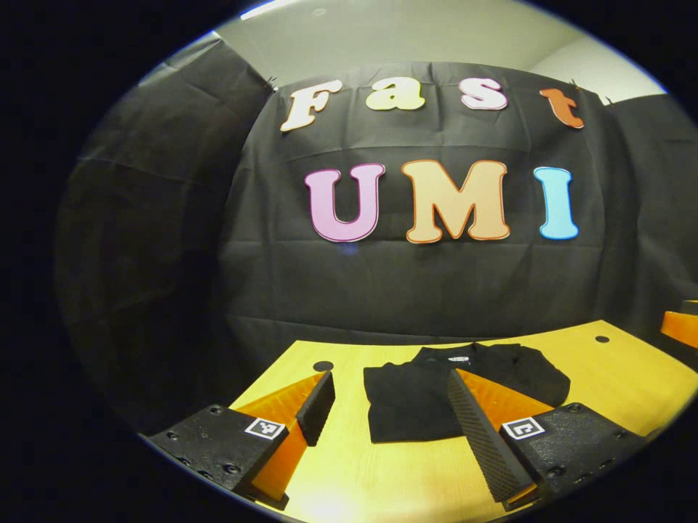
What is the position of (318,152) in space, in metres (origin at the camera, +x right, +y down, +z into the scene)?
(-0.135, -0.469, 0.794)

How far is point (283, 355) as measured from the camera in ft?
1.86

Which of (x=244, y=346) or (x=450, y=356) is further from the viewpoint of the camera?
(x=244, y=346)

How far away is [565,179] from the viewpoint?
0.48m

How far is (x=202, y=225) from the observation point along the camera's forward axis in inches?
28.67

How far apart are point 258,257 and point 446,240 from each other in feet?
2.29

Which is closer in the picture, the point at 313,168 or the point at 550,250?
the point at 550,250

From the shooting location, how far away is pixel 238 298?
0.88 m

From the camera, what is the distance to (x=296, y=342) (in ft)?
2.14

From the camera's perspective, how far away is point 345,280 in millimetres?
788

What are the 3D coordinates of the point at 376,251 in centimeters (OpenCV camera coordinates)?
(9.1, -3.6, 74.9)

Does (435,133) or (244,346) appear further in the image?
(244,346)

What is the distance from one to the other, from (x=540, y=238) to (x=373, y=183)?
0.60 metres

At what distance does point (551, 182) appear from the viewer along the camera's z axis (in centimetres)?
50.7

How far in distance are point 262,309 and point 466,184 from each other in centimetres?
90.9

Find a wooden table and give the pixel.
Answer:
(627, 378)

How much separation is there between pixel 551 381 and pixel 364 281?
0.65 metres

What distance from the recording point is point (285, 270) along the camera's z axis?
852mm
